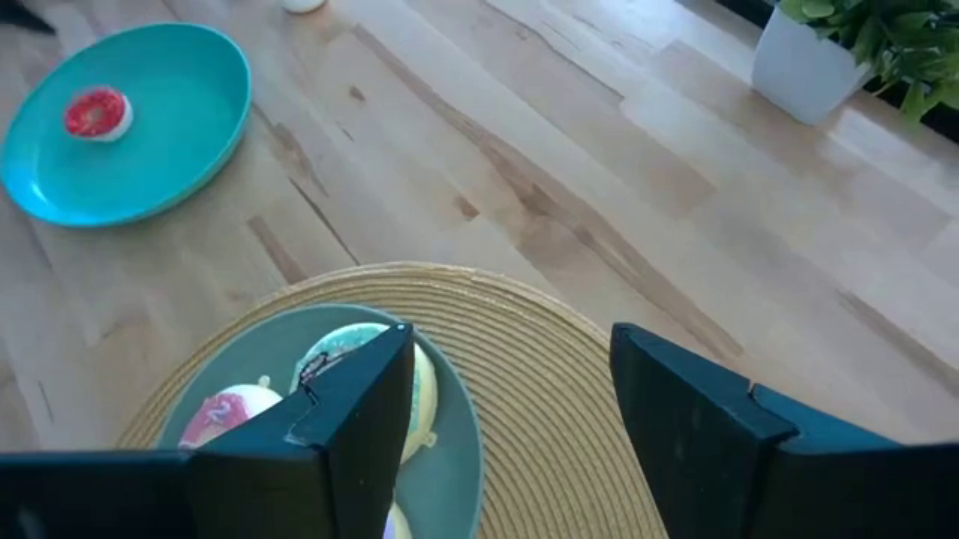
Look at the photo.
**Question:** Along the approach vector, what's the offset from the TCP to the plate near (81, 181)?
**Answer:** 27.7 centimetres

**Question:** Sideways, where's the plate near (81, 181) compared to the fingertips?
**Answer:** 31.6 centimetres to the left

